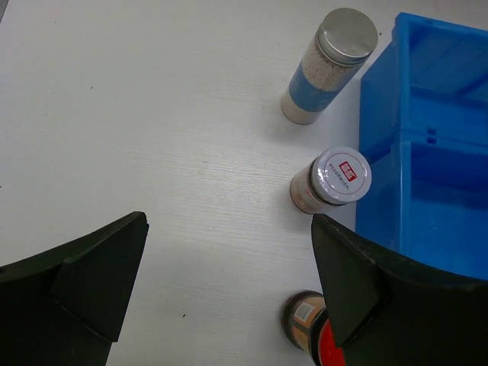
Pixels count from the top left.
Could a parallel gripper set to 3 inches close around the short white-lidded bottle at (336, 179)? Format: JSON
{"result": true}

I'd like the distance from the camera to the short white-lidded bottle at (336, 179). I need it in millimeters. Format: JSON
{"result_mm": 307}

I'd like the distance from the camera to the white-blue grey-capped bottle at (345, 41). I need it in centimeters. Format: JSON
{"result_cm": 28.1}

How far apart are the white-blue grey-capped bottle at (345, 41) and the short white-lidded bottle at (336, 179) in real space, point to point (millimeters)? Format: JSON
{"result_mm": 133}

